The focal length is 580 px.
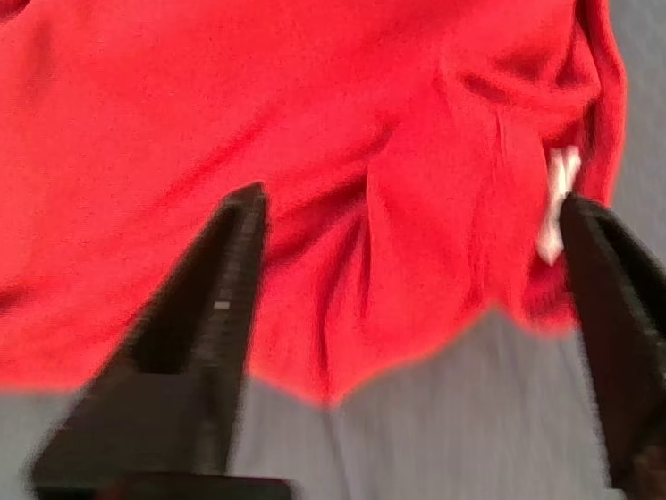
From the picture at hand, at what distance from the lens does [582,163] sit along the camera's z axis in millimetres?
156

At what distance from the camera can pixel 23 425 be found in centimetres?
20.3

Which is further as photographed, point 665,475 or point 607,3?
point 607,3

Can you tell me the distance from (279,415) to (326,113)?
0.107 m

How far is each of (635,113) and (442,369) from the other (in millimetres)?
101

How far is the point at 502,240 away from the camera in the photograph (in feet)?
0.474

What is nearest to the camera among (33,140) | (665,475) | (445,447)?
(665,475)

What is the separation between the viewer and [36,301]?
16.3cm

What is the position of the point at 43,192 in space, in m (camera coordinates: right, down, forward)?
(-0.070, -0.014, 0.142)

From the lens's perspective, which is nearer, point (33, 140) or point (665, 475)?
point (665, 475)

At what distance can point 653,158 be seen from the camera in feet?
0.564

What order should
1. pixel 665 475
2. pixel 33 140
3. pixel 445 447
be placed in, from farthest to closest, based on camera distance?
pixel 445 447 → pixel 33 140 → pixel 665 475

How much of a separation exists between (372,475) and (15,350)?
0.120 m

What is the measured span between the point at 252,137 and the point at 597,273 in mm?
88

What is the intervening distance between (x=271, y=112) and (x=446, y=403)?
11.3 centimetres

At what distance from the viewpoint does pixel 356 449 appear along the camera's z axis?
0.653ft

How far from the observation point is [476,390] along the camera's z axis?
0.194m

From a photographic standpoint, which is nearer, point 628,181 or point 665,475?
point 665,475

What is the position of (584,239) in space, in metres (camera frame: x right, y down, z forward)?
(0.045, -0.002, 0.101)

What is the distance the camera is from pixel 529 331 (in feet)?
0.629

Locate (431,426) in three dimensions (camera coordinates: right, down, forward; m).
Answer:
(0.033, 0.059, 0.193)

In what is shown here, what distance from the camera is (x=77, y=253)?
153 millimetres

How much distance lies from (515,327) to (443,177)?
77 millimetres
